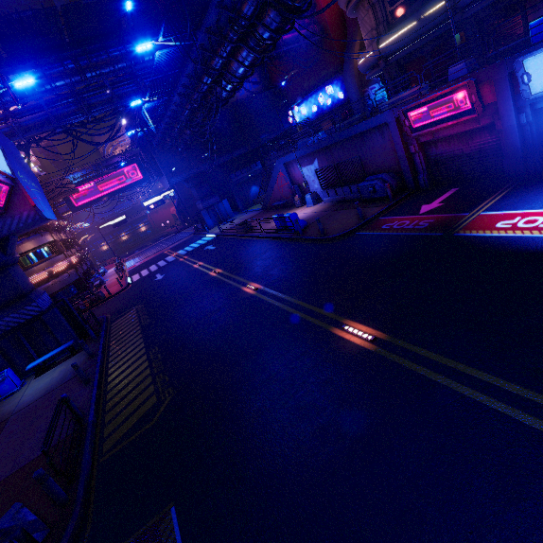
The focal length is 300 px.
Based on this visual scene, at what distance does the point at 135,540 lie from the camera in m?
5.97

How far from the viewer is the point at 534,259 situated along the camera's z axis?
27.6 ft

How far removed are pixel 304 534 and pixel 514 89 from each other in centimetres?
1629

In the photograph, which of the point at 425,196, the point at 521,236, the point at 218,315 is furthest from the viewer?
the point at 425,196

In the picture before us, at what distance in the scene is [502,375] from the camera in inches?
233

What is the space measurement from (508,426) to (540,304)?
11.1 feet

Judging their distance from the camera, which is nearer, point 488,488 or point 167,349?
point 488,488

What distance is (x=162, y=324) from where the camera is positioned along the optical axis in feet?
52.4

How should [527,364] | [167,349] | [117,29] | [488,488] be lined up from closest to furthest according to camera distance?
[488,488] < [527,364] < [167,349] < [117,29]

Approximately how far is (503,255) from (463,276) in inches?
54.1

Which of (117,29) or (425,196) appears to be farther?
(117,29)

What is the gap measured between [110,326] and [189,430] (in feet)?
47.6

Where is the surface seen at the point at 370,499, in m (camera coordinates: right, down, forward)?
(1.54, 3.58, 4.98)

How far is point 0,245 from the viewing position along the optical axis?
16418 mm

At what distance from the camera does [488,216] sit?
11.6 metres

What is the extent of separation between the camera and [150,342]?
14.4 m

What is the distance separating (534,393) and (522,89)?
1205 centimetres

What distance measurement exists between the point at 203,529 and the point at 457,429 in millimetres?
4816

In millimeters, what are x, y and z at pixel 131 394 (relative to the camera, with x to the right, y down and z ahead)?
(-5053, 4388, 10927)

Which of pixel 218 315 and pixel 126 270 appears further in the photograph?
pixel 126 270

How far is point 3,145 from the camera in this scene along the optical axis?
16464 mm

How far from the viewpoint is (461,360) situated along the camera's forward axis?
655cm

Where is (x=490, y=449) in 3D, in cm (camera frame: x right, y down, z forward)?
(337, 274, 493)
